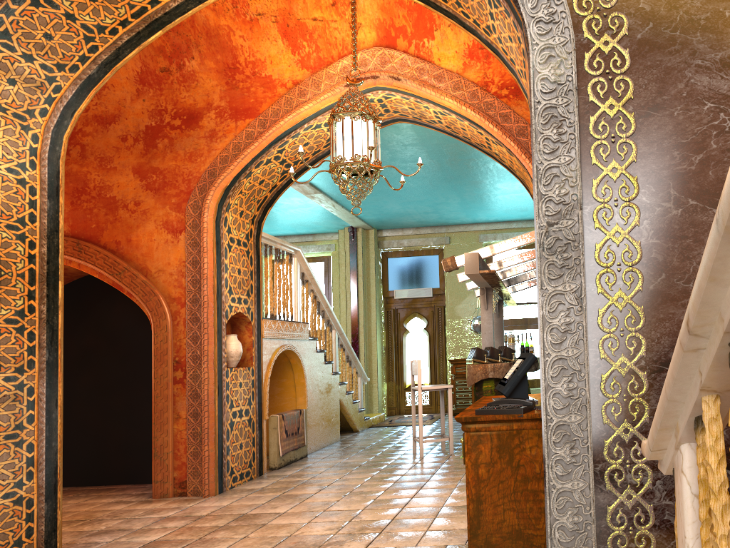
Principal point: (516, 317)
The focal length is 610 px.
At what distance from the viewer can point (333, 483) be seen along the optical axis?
6.83 metres

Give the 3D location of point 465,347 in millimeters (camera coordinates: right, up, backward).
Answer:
(-1057, -710, -14255)

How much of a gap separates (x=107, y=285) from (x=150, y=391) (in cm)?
145

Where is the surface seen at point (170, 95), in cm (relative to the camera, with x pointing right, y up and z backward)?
(-383, 246, -674)

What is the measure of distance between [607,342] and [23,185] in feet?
13.9

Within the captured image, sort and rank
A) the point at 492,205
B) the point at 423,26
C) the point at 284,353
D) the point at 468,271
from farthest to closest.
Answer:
the point at 492,205
the point at 284,353
the point at 468,271
the point at 423,26

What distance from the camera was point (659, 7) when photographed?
3.26m

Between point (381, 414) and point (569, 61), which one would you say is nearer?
point (569, 61)

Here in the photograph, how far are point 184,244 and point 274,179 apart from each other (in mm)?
1341

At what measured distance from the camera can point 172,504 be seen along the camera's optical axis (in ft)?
20.4

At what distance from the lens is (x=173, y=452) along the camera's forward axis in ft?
21.5

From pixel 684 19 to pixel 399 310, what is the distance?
12.0m

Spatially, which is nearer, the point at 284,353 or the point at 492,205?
the point at 284,353

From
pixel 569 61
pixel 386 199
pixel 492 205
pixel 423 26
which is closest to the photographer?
pixel 569 61

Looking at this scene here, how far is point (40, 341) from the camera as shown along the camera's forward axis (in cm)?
436

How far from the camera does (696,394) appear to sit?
1.74 meters

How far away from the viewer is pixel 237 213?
23.6 feet

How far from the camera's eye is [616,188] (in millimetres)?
3220

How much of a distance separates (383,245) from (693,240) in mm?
12032

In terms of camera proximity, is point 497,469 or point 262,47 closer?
point 497,469

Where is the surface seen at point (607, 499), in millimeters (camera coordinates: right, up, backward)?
(510, -940, -3134)

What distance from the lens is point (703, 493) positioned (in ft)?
6.01

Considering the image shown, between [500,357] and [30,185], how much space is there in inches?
201
